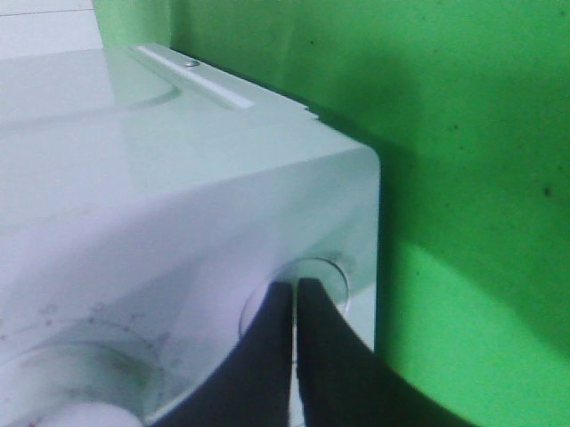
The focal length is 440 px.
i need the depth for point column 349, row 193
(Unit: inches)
4.6 inches
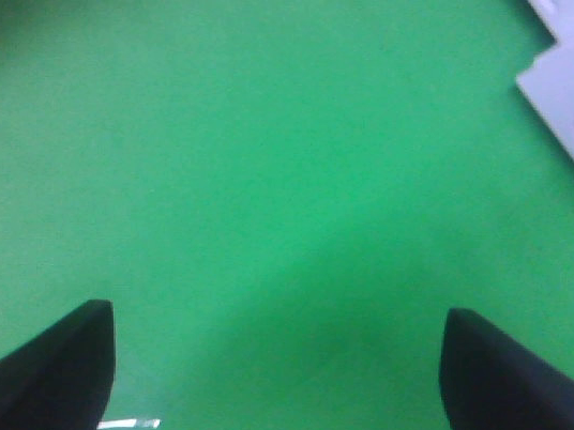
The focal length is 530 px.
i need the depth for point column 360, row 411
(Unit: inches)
10.4 inches
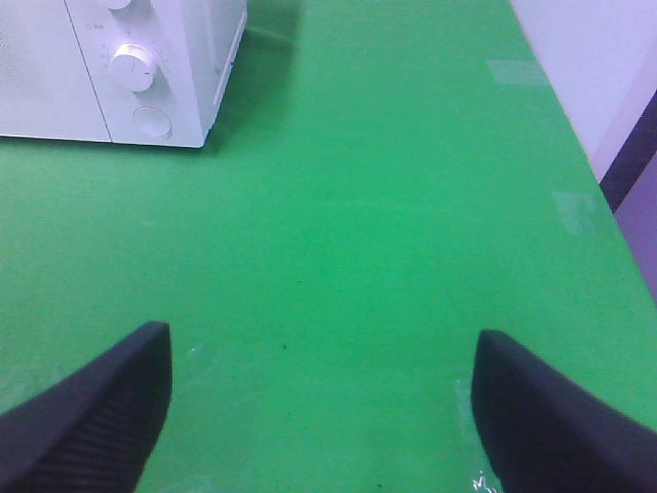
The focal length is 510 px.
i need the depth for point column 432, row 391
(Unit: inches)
15.0 inches
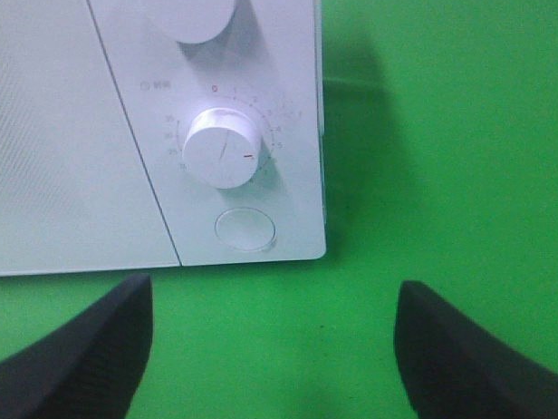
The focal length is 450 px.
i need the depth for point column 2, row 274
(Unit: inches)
11.7 inches
